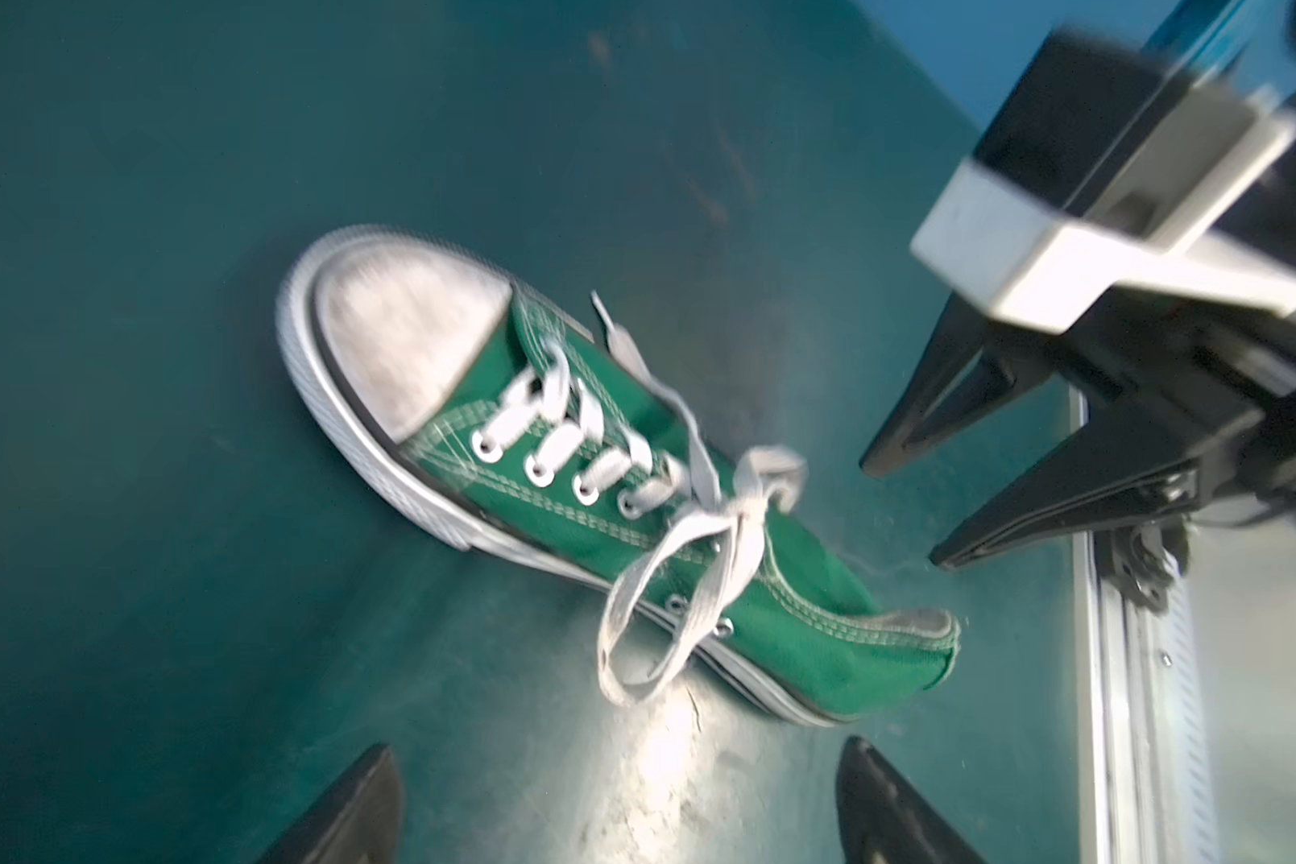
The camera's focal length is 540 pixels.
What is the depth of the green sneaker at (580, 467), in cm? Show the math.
Physical size ≈ 24.8 cm
Endpoints: (322, 238), (858, 714)
Size in pixels = √((858 − 322)² + (714 − 238)²) = 717 px
Depth = focal length × physical size / size in pixels = 540 × 24.8 / 717 = 18.7 cm
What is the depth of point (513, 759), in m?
0.18
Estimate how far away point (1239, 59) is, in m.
0.12
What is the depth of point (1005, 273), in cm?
12.6
